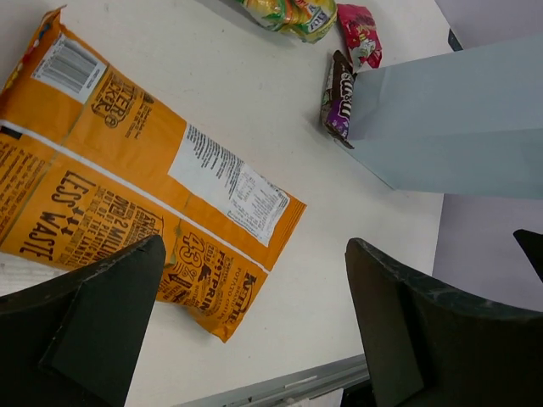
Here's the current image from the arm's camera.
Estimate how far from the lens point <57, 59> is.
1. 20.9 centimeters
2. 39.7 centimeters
1
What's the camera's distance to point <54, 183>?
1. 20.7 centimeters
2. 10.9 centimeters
1
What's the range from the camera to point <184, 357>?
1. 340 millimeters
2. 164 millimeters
1
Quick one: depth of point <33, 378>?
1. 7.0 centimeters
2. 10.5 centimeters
1
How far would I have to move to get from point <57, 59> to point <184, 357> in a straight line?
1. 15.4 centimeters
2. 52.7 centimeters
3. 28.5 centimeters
3
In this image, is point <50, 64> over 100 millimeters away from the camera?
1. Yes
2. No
1
